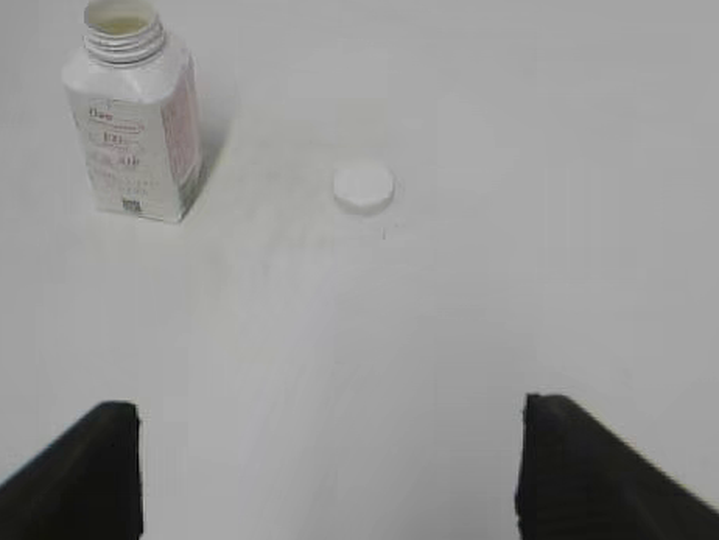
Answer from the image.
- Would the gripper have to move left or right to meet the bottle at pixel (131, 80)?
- left
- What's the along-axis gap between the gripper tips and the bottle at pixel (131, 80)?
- 11.1 inches
